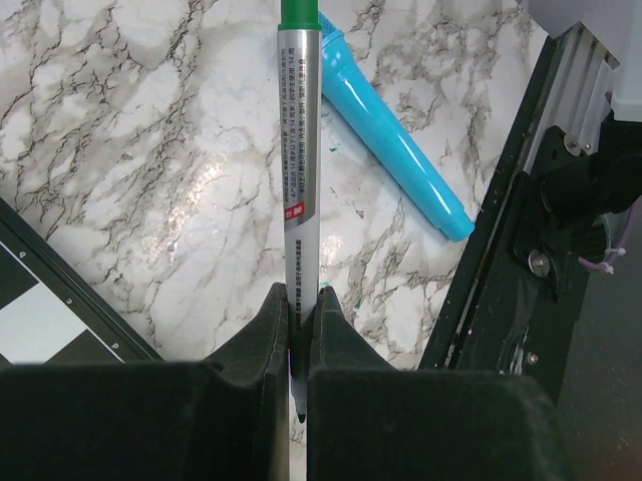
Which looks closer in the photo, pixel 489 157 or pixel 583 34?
pixel 489 157

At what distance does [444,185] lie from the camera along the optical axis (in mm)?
345

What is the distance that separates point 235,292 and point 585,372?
0.37 metres

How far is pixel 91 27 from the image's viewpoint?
0.28m

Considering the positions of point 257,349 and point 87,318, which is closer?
point 257,349

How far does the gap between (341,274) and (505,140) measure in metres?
0.27

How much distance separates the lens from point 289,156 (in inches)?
3.94

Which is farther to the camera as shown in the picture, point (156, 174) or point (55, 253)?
point (156, 174)

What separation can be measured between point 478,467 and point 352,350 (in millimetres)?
56

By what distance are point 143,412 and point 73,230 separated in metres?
0.26

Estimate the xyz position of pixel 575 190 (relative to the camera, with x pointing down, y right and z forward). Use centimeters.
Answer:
(-5.5, 25.7, 39.7)

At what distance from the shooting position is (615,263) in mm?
469

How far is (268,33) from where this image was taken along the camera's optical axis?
34.2 cm

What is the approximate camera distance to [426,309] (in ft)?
1.13

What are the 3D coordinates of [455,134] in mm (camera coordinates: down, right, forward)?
(-116, 139, 411)

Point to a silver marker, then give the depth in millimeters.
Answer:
(301, 150), 99 millimeters

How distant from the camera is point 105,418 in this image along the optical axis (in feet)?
0.10

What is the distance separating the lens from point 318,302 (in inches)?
4.73
